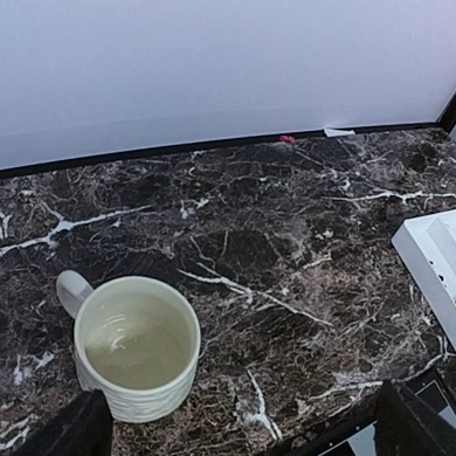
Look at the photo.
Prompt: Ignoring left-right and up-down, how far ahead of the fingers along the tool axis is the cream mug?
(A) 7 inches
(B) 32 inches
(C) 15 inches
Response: A

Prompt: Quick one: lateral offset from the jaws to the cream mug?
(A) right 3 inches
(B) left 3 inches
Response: B

